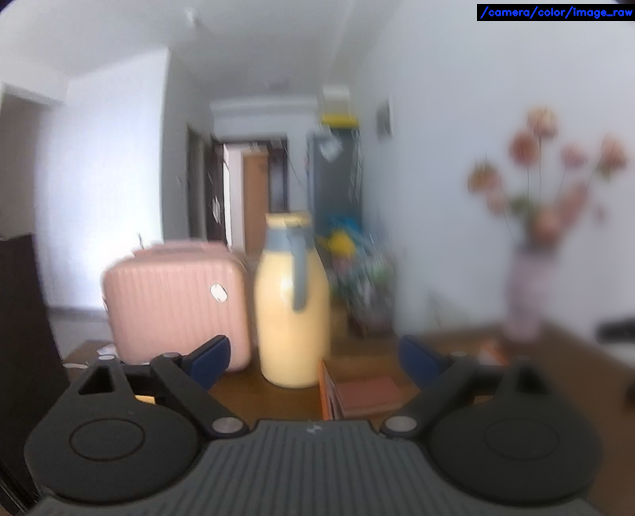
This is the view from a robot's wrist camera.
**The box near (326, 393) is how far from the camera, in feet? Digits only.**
1.3

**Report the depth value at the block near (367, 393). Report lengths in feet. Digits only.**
1.5

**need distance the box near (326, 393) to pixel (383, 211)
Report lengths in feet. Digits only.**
7.2

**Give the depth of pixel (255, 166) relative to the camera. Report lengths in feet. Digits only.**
15.4

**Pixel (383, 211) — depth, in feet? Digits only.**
8.0

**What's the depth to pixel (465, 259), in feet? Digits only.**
4.1

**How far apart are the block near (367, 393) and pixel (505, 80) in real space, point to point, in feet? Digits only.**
3.7

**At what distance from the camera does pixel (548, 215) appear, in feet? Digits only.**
1.4

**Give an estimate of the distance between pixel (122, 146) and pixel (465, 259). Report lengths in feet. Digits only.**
9.5

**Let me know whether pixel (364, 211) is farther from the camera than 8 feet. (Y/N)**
Y

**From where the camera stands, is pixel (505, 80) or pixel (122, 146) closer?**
pixel (505, 80)

